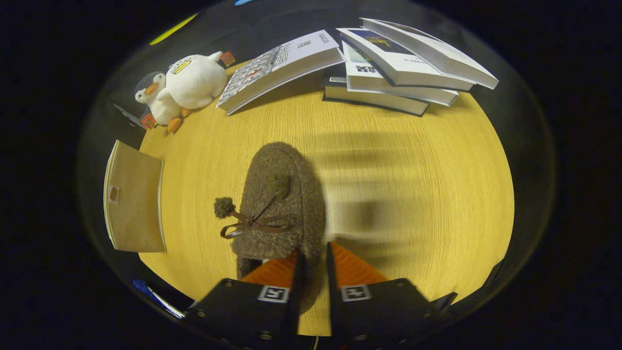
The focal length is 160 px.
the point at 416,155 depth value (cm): 18.9
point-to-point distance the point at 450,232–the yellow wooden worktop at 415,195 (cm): 9.0
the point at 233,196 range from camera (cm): 22.8
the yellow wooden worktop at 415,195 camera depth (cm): 17.6
